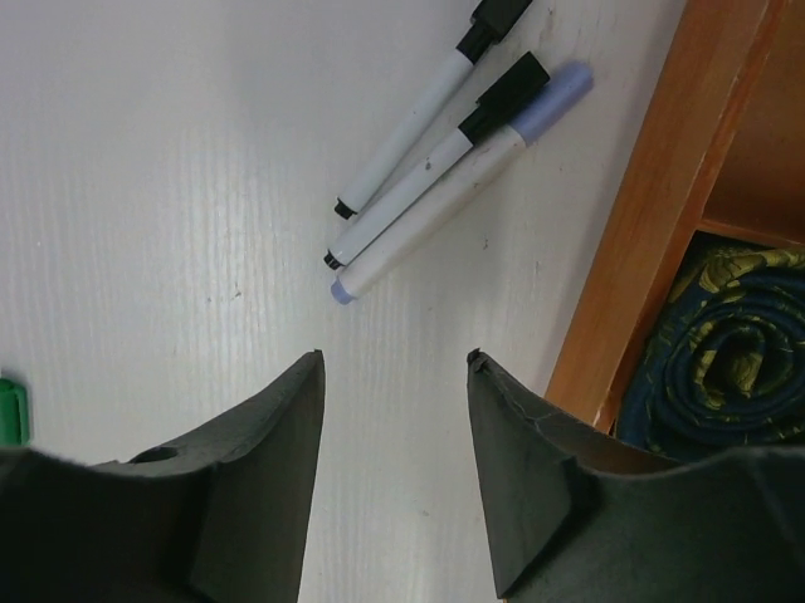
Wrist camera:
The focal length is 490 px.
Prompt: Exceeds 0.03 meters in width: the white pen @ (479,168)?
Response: no

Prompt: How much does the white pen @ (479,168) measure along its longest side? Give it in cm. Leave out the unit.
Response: 12.7

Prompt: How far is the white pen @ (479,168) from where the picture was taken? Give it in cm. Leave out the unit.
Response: 18.5

